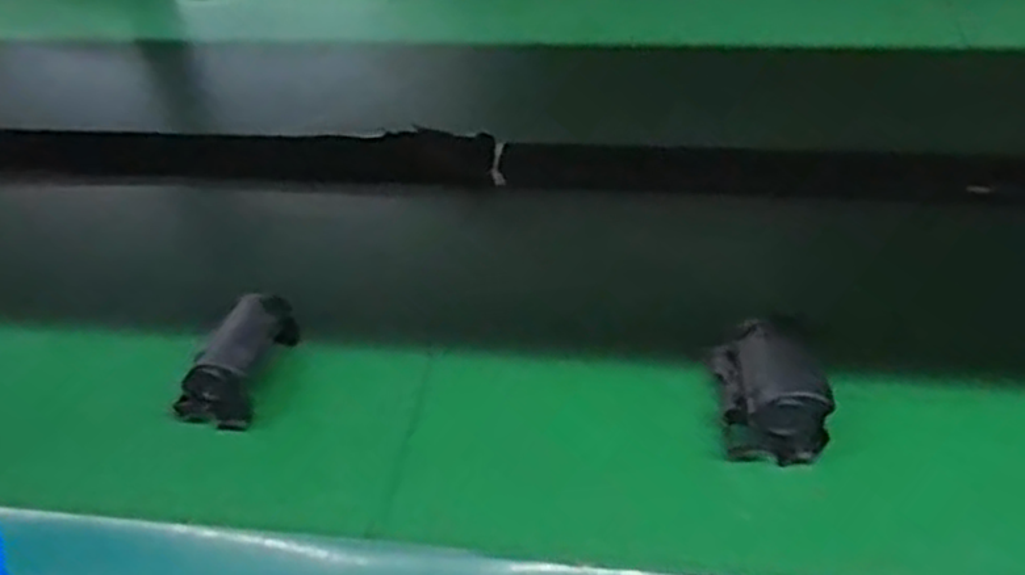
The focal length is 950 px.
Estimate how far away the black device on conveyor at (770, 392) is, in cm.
47.9
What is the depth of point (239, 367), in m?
0.506
